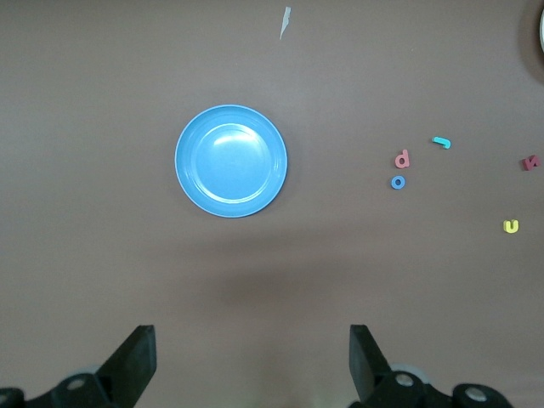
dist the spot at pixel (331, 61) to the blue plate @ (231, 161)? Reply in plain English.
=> Around 0.249 meters.
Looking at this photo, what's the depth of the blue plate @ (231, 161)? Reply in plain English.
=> It's roughly 0.599 meters from the lens.
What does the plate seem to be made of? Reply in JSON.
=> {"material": "plastic"}
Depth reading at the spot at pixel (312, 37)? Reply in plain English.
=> Roughly 0.574 meters.
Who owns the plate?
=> Can't tell from the photo.
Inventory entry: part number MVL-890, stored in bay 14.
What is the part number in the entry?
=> The part number is MVL-890.
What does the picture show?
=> A round plate and several small colourful letter-shaped pieces lie on a plain brownish-grey surface, with dark gripper parts at the bottom edge.
